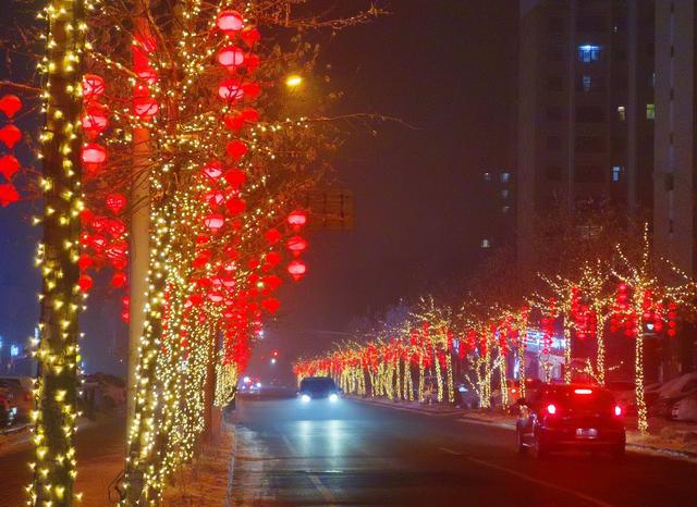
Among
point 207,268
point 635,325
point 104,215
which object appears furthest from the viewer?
point 635,325

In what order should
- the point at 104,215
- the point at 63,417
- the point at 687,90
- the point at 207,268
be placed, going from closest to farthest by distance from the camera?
1. the point at 63,417
2. the point at 104,215
3. the point at 207,268
4. the point at 687,90

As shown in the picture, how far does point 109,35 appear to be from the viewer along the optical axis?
11719 mm

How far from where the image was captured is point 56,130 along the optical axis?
275 inches

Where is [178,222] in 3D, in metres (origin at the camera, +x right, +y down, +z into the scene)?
(-2.00, -0.36, 13.05)

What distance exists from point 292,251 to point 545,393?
340 inches

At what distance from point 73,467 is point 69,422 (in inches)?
12.3

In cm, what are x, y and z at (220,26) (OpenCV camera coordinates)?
(-123, -218, 1069)

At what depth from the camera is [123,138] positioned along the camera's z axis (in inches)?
516

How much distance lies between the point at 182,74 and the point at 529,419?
17243 mm

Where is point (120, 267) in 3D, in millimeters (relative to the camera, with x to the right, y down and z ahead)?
(-3298, 197, 16062)

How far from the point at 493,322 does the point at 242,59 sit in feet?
139

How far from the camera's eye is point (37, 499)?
682 cm

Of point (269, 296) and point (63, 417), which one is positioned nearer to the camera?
point (63, 417)

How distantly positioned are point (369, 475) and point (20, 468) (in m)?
7.69

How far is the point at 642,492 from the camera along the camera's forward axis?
17969 mm

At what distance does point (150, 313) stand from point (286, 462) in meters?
15.0

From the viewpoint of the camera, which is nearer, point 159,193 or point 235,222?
point 159,193

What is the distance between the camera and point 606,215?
133 feet

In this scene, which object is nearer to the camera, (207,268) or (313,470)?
(207,268)

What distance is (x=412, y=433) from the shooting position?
37688mm

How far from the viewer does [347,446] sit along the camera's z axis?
100ft

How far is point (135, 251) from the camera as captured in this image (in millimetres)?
11977
